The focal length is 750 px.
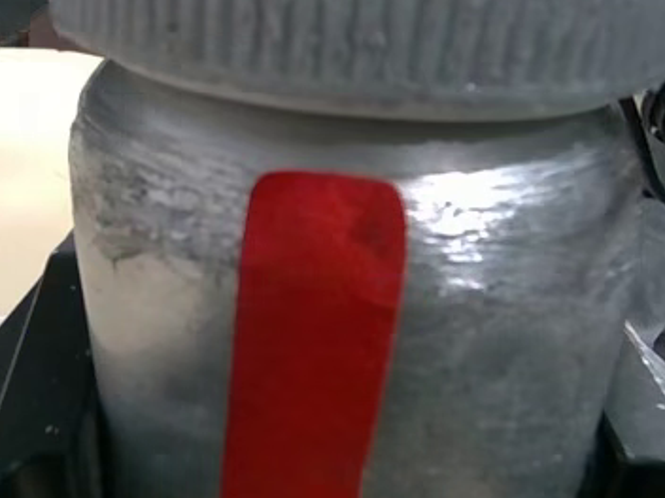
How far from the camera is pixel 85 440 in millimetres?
60

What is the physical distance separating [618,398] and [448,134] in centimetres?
2.9

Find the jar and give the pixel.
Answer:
(346, 351)

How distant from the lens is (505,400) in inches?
2.33

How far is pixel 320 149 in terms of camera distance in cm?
5.4

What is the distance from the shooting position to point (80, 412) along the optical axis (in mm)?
60

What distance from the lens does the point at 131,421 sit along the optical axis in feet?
0.199

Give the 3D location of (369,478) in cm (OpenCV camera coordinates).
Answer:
(0.3, 1.7, 5.9)

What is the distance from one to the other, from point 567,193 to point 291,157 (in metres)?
0.021

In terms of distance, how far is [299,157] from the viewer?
0.054m

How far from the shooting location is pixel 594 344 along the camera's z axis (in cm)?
6.2

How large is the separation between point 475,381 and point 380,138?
19 millimetres

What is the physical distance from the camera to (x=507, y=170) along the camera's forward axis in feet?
0.186

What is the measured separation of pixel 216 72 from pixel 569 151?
0.090 feet

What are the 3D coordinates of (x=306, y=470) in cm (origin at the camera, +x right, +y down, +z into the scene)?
(-0.2, 1.7, 5.8)
